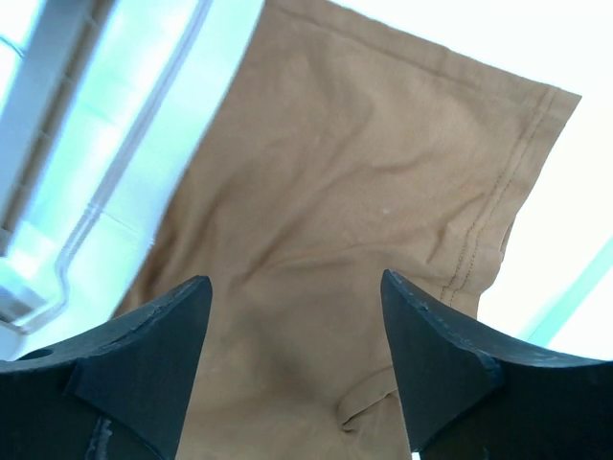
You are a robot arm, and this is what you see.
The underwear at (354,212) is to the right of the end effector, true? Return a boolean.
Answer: true
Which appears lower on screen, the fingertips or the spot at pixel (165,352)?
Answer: the spot at pixel (165,352)
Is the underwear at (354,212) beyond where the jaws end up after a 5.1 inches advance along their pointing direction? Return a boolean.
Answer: false
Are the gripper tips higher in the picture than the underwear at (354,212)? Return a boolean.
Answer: false
